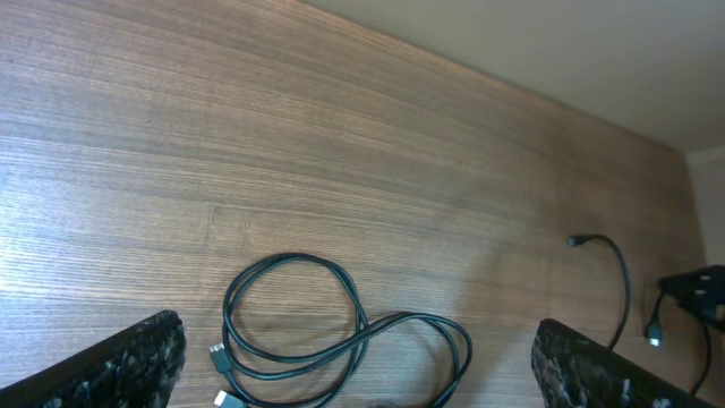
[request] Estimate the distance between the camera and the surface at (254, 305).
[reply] 367 mm
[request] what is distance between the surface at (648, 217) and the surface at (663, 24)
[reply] 379 mm
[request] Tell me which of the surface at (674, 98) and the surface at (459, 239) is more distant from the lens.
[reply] the surface at (674, 98)
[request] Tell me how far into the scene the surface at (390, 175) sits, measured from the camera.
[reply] 470 mm
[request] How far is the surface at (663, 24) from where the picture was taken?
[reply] 475 mm
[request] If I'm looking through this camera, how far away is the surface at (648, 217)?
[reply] 701 mm
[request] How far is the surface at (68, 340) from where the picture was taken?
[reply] 299 mm
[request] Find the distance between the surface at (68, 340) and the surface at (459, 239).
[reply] 425 mm
